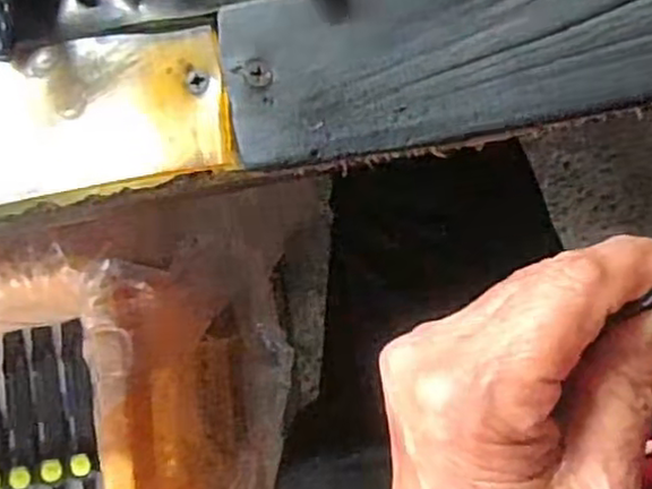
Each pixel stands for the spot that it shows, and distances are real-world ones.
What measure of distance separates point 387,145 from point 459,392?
0.071 m

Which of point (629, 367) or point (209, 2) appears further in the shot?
point (209, 2)

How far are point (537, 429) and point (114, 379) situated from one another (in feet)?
0.811

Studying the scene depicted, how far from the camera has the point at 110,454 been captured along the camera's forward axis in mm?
368

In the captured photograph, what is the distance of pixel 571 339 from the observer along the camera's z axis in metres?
0.174

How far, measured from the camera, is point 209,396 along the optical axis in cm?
48.8

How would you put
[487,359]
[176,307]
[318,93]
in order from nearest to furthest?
[487,359], [318,93], [176,307]

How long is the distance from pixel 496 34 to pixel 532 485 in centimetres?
11.6

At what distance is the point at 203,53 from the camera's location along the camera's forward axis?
22.2 cm

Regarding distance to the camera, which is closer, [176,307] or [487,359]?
[487,359]

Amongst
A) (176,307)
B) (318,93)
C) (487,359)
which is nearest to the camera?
(487,359)

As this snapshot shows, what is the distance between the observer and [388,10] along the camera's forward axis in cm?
20.6

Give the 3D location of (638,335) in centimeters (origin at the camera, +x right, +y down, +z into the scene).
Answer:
(8.0, 2.3, 19.0)

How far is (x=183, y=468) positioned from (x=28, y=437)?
12.7cm

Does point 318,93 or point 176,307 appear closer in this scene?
point 318,93

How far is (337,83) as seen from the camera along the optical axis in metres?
0.207

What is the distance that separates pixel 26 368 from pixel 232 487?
0.536ft

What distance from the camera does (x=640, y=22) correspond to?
0.195 meters

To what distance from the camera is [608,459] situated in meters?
0.184

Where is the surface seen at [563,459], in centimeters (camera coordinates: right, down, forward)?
(5.8, 5.2, 18.6)

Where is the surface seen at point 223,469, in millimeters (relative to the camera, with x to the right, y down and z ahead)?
(-63, 140, 490)

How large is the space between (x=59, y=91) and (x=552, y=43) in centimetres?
14.5

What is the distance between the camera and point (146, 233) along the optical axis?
39.8 centimetres
